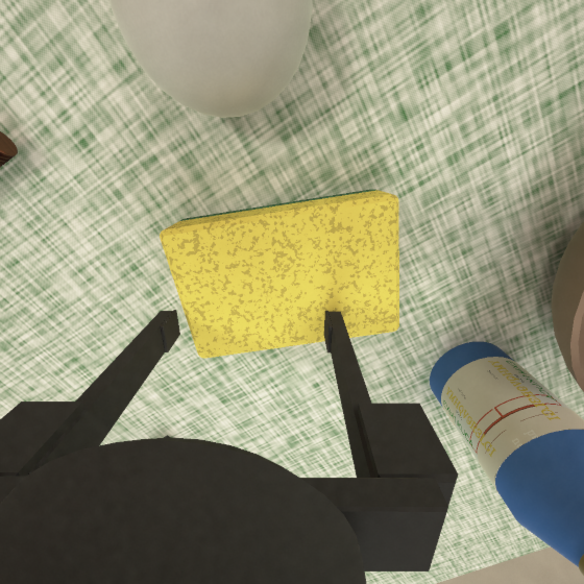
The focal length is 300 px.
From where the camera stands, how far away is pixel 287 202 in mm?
136

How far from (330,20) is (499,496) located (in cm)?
31.8

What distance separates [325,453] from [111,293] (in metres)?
0.167

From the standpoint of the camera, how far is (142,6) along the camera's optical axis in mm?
70

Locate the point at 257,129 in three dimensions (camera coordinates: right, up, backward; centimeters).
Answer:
(-1.5, 6.8, -12.6)

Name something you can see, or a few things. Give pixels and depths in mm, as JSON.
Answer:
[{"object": "bottle", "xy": [518, 440], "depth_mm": 120}, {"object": "sponge", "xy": [287, 271], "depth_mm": 122}, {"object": "ball", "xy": [217, 49], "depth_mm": 74}]

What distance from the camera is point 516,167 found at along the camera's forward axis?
13.5 cm

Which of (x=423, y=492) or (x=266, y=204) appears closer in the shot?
(x=423, y=492)

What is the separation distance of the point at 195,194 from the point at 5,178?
82 millimetres

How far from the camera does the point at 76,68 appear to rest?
11.6cm

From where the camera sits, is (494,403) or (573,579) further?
(573,579)

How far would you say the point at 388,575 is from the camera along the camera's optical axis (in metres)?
0.269

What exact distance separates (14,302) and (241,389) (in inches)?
5.02

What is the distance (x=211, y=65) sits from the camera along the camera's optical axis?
77 mm

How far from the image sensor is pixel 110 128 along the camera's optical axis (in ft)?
0.409

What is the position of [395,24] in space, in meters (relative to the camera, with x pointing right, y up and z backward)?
(0.039, 0.102, -0.114)

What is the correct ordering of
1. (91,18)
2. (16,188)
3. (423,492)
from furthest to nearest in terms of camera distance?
(16,188) → (91,18) → (423,492)

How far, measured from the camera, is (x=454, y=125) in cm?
12.8
